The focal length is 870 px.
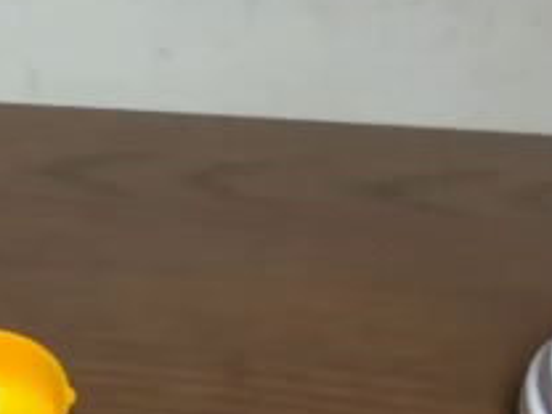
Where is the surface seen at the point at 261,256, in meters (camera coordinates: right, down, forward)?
(-0.009, 0.025, 0.444)

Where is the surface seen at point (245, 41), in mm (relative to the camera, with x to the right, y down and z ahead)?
(-24, -113, 601)

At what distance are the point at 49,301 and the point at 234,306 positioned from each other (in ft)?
0.282

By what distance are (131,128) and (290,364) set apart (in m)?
0.243

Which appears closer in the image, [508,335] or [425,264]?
[508,335]

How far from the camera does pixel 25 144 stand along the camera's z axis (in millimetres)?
520

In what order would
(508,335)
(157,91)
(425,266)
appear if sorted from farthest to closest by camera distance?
(157,91) > (425,266) > (508,335)

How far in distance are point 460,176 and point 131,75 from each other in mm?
228

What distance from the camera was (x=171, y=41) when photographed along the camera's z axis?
0.593m

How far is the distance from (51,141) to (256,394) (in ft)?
0.806

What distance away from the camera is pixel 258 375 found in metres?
0.363

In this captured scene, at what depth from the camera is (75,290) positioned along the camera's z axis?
0.393 metres

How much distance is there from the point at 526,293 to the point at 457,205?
88mm

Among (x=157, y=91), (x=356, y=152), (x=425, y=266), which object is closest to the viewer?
(x=425, y=266)

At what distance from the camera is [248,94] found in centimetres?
62.0

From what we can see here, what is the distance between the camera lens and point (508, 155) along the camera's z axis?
1.954ft

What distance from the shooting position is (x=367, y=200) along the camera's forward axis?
51.6 cm

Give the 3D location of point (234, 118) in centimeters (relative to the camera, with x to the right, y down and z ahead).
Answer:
(-3.1, -6.0, 59.3)

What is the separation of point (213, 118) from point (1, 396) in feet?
1.022

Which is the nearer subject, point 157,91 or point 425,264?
point 425,264

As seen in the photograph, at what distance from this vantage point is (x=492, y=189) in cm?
54.8

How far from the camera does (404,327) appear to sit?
0.409 meters

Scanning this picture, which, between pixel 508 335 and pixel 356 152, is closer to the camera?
pixel 508 335
